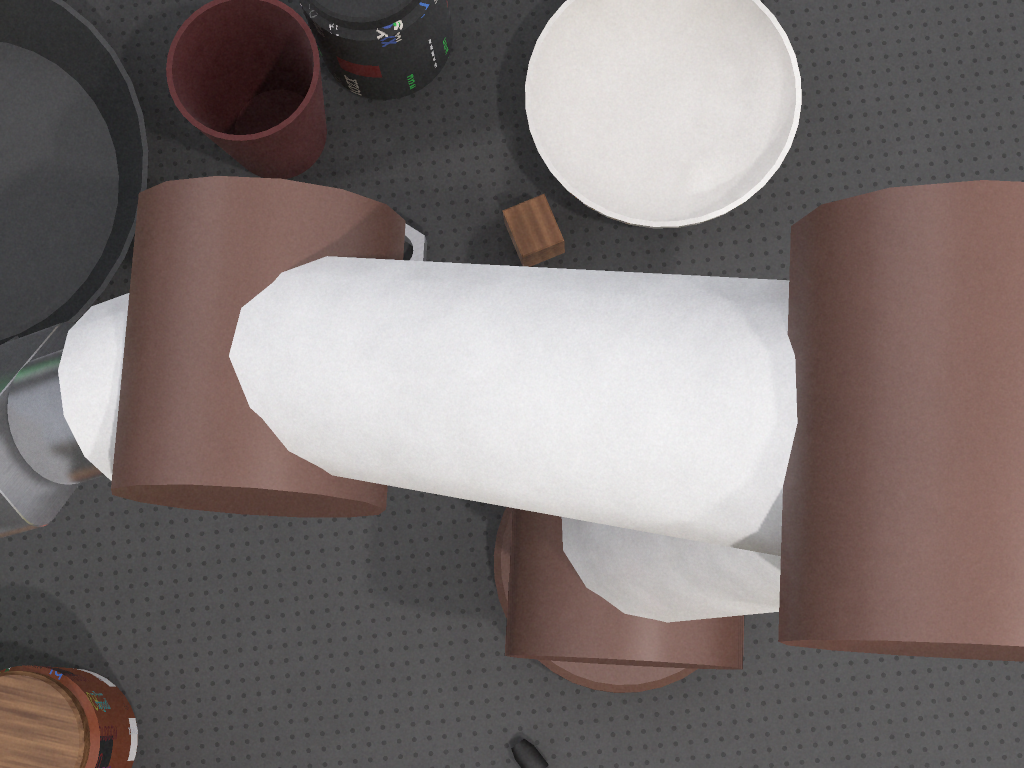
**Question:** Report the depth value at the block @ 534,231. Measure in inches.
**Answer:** 39.8 inches.

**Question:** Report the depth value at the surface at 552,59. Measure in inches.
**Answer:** 40.5 inches.

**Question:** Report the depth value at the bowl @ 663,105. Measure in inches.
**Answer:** 41.2 inches.

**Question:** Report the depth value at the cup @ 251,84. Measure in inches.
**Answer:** 41.0 inches.

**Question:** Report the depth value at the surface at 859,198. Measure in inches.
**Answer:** 18.4 inches.

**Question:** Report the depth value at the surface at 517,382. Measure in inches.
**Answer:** 21.9 inches.

